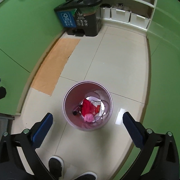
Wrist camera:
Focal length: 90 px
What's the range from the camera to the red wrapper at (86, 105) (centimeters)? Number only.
49
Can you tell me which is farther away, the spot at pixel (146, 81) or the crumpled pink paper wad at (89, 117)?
spot at pixel (146, 81)
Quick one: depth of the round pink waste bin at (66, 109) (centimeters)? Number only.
37
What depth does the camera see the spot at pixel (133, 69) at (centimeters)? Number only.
58
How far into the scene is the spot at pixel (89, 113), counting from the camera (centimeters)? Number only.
48
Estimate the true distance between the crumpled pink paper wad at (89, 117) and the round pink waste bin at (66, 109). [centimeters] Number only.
16
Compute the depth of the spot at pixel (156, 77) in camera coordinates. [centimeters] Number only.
40
